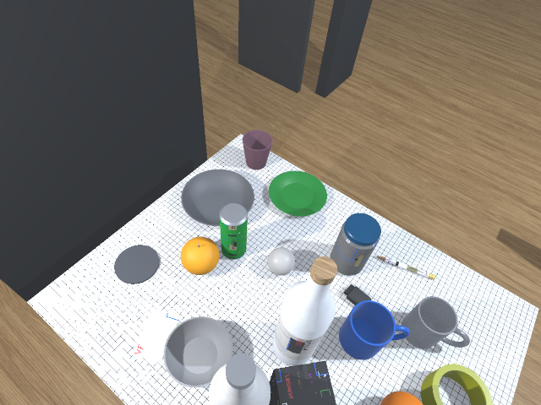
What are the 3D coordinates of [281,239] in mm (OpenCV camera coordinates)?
(23, 81, 806)

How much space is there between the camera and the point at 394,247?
32.08 inches

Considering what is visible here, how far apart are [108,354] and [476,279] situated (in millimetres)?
744

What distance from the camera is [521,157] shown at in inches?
76.56

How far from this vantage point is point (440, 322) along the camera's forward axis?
2.247 ft

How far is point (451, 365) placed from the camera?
0.621m

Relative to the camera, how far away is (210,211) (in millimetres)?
833

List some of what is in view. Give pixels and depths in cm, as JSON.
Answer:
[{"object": "jar", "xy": [355, 243], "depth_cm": 66.9}, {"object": "cup", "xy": [257, 143], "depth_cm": 92.7}, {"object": "bottle", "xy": [239, 383], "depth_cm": 34.8}]

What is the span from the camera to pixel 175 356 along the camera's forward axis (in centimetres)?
62.9

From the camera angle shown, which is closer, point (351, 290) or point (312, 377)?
point (312, 377)

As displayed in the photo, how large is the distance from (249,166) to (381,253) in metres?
0.380

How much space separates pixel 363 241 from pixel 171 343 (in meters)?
0.384

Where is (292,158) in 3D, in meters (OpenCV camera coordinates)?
(0.110, -0.221, 1.813)

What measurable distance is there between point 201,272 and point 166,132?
0.455 meters

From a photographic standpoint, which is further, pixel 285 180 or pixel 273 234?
pixel 285 180

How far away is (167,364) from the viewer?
60.3 centimetres

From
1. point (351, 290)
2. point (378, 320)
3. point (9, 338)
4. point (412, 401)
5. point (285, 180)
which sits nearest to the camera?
point (412, 401)

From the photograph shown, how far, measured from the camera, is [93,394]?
3.680 ft
